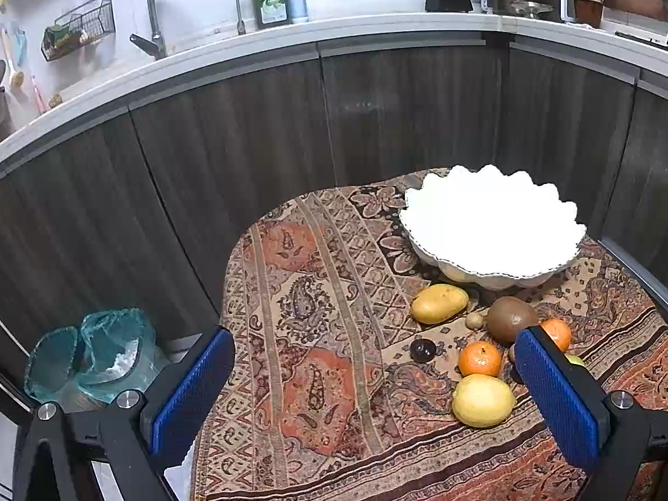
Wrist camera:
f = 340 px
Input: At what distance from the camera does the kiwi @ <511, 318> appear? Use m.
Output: Looks like 0.35 m.
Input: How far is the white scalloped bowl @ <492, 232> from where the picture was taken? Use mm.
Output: Roughly 541 mm.
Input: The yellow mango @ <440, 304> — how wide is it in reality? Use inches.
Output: Best guess: 2 in.
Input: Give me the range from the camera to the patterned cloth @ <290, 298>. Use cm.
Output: About 46 cm from the camera.
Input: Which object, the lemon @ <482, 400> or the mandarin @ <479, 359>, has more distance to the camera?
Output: The more distant is the mandarin.
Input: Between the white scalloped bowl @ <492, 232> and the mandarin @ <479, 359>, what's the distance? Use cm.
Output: Estimated: 26 cm.
